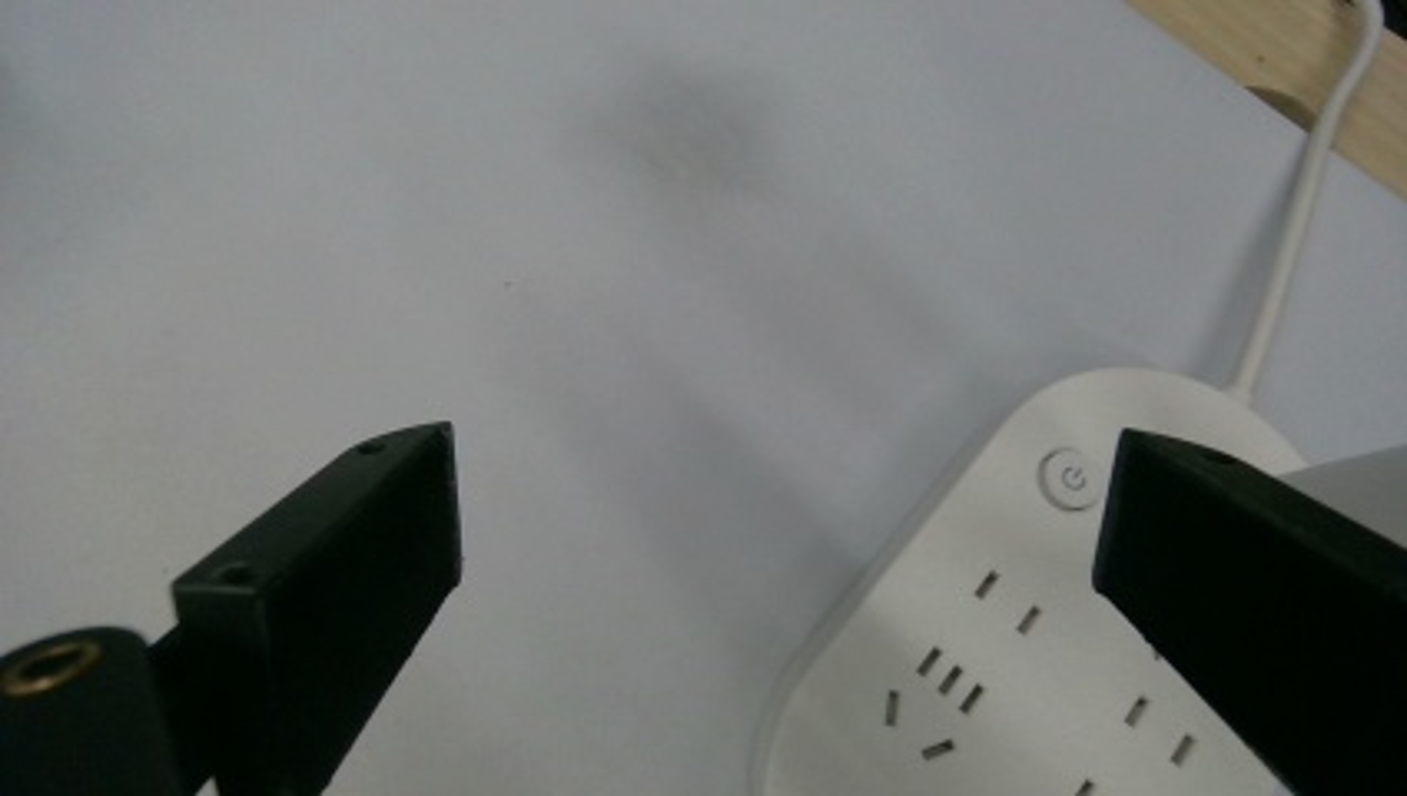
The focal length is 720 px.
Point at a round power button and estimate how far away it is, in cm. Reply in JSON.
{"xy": [1073, 489], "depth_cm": 18.3}
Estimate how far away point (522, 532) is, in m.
0.207
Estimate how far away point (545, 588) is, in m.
0.203
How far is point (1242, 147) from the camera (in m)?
0.252
